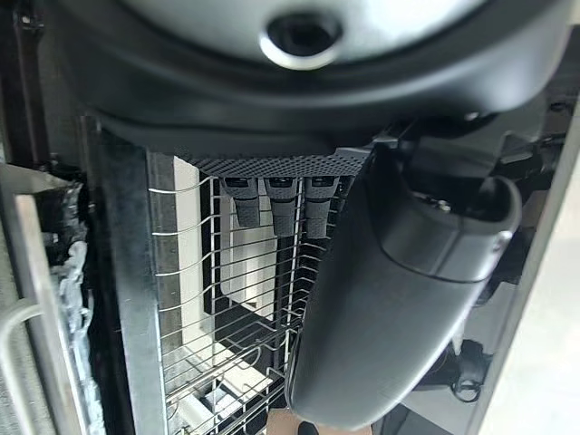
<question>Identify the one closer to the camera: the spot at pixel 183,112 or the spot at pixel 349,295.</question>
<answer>The spot at pixel 183,112</answer>
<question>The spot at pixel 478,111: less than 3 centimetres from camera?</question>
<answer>Nope</answer>
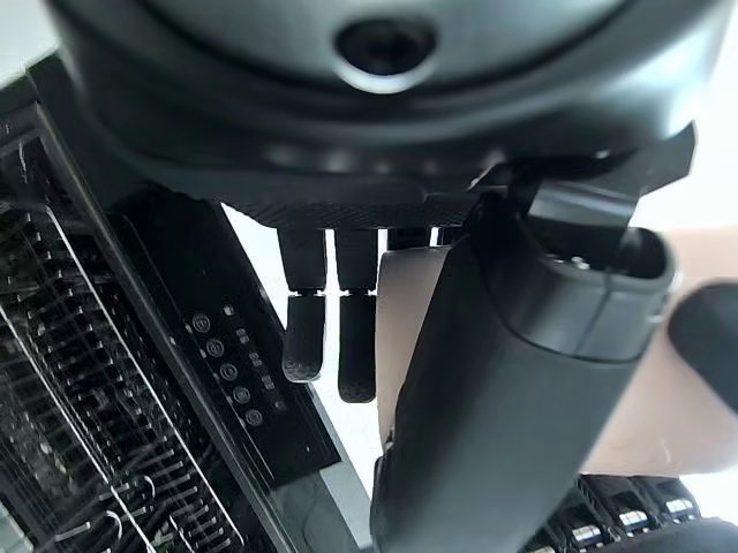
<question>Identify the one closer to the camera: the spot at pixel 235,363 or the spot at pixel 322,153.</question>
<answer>The spot at pixel 322,153</answer>
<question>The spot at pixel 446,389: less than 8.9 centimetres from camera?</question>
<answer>Yep</answer>
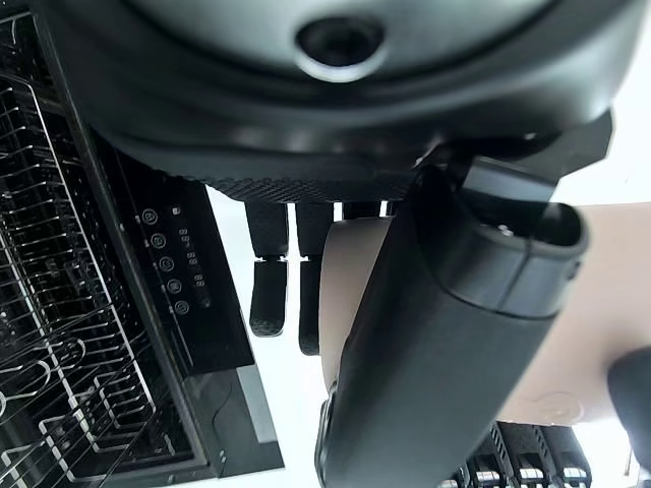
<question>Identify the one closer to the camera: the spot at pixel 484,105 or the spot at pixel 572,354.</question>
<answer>The spot at pixel 484,105</answer>
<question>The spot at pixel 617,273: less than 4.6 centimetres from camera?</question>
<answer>Nope</answer>
